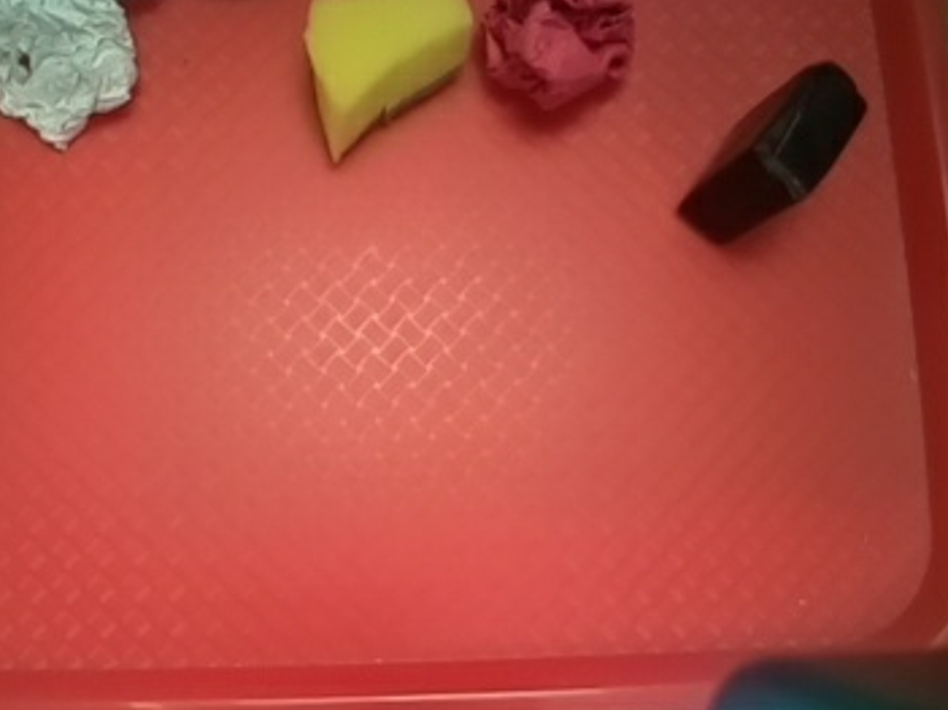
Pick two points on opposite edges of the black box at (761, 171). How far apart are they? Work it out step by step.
True size ≈ 6.5 cm
Edge pixels: (699, 234), (852, 82)
Apparent size = √((852 - 699)² + (234 - 82)²) = 216 px
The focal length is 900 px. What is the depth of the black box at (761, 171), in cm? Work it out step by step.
Distance = focal length × true size / apparent size = 900 × 6.5 / 216 = 27.1 cm
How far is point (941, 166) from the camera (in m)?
0.292
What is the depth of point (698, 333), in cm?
30.2
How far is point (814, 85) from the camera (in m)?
0.257
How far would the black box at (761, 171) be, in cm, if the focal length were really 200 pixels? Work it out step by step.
Distance = focal length × true size / apparent size = 200 × 6.5 / 216 = 6.0 cm
